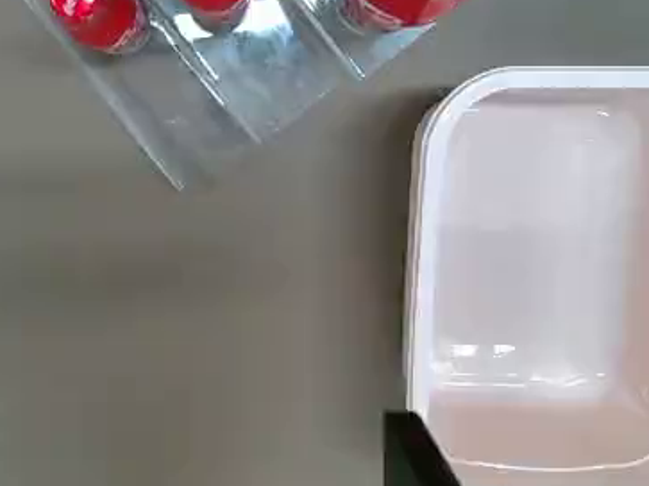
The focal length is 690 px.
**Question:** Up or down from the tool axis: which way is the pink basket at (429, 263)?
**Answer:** Down.

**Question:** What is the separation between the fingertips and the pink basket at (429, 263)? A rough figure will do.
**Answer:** 360 mm.

